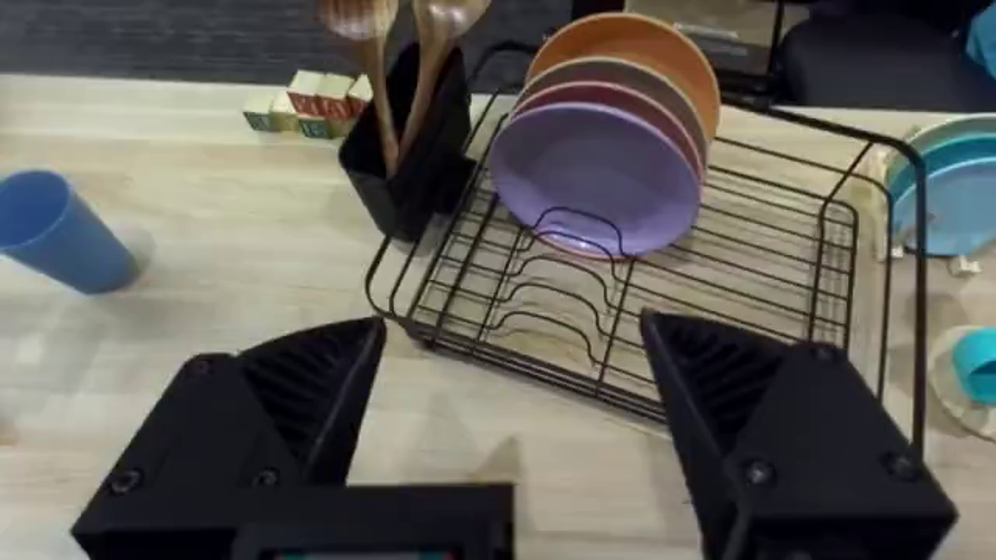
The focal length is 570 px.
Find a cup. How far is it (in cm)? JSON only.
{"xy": [59, 232], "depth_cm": 45.0}
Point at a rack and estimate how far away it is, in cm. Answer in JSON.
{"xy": [655, 296], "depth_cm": 52.8}
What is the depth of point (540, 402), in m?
0.48
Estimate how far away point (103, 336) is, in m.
0.51
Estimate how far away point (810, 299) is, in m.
0.53
